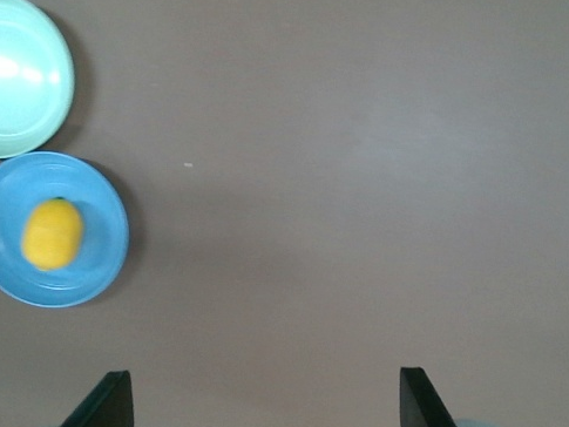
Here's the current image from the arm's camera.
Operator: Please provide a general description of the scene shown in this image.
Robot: The image shows a plain greyish-brown surface viewed from above, with a pale aqua plate and a blue plate near the left edge. A yellow fruit resembling a lemon rests on the blue plate. Two dark gripper fingers are visible at the bottom edge, and a small part of a light blue object appears beside the right-hand one.
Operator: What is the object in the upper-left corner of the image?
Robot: A pale aqua plate
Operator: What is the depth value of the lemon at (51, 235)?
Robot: 53.8 cm
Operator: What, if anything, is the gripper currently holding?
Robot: The gripper is not holding anything.
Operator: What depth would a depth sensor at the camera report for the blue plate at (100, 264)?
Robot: 58.9 cm
